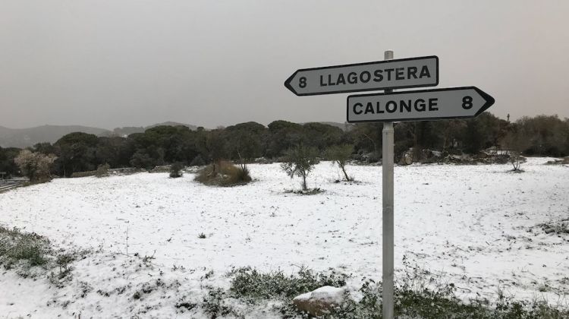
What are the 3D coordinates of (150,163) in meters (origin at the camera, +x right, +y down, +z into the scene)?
(-18.84, 0.59, 44.41)

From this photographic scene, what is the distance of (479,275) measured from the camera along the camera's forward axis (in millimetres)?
5926

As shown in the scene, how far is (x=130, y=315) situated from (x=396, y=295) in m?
3.57

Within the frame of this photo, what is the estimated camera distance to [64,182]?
2809cm

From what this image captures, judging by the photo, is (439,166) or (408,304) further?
(439,166)

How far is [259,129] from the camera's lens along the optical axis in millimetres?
63094

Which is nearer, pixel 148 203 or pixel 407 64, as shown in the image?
pixel 407 64

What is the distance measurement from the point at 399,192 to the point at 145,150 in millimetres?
41337

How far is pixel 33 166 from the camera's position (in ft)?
95.6

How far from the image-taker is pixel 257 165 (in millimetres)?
34438

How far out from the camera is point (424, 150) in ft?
118

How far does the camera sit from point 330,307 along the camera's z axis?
12.7ft

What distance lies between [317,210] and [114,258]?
8.02 m

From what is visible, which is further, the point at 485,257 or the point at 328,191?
the point at 328,191

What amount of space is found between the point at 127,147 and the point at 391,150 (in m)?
52.6

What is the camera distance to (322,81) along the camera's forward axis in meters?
3.21

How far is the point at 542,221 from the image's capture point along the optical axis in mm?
9922

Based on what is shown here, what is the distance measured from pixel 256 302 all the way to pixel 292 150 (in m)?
15.0

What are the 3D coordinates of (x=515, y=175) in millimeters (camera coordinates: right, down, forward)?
(14592, 1030, 19938)

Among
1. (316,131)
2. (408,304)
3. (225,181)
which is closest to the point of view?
(408,304)

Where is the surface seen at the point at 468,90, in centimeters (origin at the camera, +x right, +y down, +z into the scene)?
(156, -59, 268)

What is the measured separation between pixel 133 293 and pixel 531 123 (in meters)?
56.5

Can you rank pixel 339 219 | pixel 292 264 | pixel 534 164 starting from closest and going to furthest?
1. pixel 292 264
2. pixel 339 219
3. pixel 534 164
